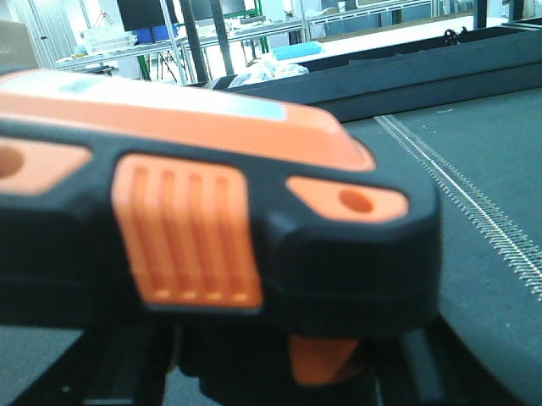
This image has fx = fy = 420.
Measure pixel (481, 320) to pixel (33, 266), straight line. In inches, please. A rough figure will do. ~10 in
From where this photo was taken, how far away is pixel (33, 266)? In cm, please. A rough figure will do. ~6 cm
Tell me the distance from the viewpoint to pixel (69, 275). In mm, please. ~63 mm
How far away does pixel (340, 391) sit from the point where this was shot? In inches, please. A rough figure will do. ~3 in
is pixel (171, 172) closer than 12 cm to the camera yep
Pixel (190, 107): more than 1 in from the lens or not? yep
